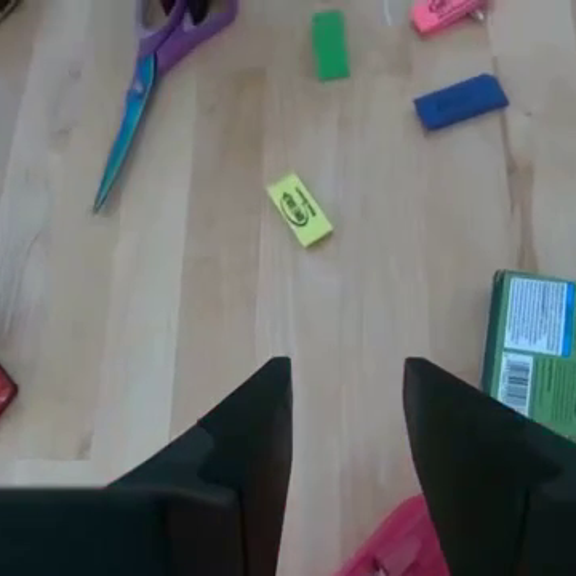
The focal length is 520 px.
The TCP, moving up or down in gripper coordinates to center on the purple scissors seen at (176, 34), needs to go 10.2 cm up.
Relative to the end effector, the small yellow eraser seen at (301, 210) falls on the left.
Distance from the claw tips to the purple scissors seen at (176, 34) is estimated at 32.9 cm.
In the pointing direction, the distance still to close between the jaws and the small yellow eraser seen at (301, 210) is 19.7 cm.
